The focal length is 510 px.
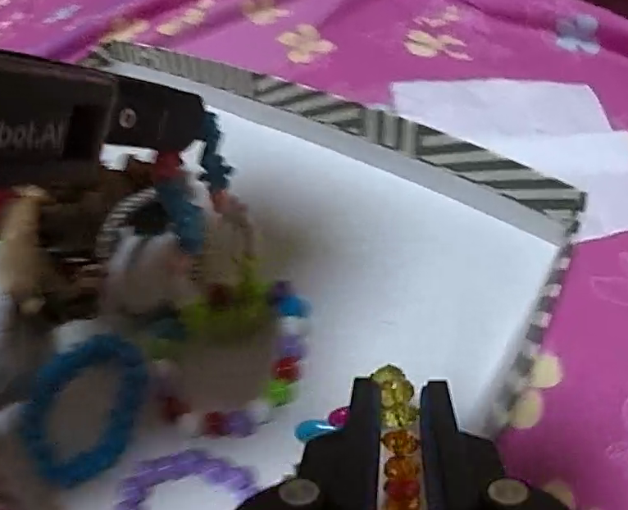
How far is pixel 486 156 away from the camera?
0.659ft

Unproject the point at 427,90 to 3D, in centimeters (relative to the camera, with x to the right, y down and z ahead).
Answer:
(6.8, -10.2, 29.2)

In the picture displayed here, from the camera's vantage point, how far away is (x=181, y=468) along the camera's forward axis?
169 millimetres

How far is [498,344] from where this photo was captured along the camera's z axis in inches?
7.23

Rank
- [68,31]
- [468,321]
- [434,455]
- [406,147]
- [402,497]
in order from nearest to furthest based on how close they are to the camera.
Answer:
1. [434,455]
2. [402,497]
3. [468,321]
4. [406,147]
5. [68,31]

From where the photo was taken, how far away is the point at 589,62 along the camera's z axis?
0.304m

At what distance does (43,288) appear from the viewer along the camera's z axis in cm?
19.4

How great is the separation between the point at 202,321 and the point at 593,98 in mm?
266

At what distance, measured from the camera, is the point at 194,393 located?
18.7cm

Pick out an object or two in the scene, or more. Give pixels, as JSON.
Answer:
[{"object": "amber bead bracelet", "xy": [397, 484]}, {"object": "beaded strand", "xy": [208, 164]}]

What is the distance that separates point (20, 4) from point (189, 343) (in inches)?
24.20

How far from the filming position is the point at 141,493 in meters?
0.164

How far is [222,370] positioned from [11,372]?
0.309 feet

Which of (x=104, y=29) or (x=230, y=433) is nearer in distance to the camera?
(x=230, y=433)

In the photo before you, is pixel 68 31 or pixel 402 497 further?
pixel 68 31

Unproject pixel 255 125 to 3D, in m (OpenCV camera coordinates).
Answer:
(-0.035, -0.075, 0.283)

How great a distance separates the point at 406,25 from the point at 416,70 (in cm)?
6.6

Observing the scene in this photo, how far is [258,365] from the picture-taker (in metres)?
0.192
